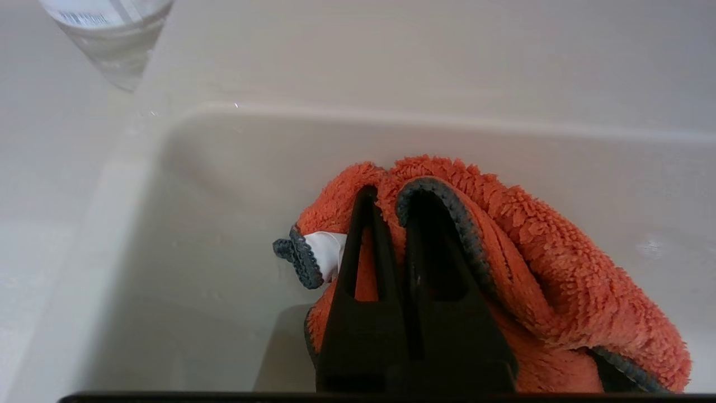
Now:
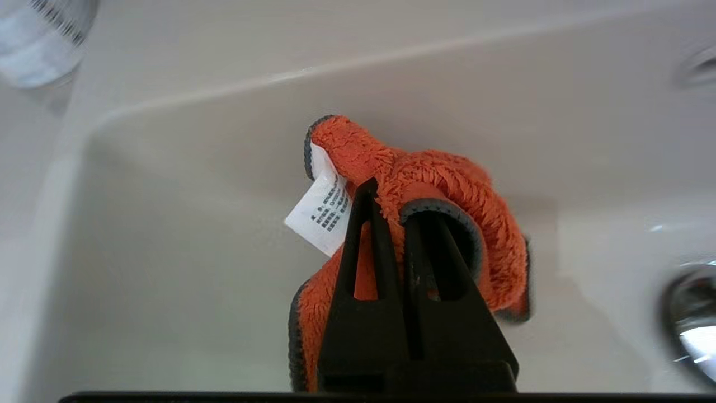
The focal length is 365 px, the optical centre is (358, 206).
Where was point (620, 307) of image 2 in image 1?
out of view
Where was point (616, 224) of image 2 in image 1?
out of view
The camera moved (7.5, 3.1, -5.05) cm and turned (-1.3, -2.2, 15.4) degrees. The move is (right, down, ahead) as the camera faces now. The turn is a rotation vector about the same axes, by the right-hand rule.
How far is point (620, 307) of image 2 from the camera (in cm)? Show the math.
Same point in image 1: out of view, so can't triangulate
Depth: about 19.4 cm
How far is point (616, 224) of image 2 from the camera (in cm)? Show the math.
Same point in image 1: out of view, so can't triangulate
Depth: about 20.9 cm
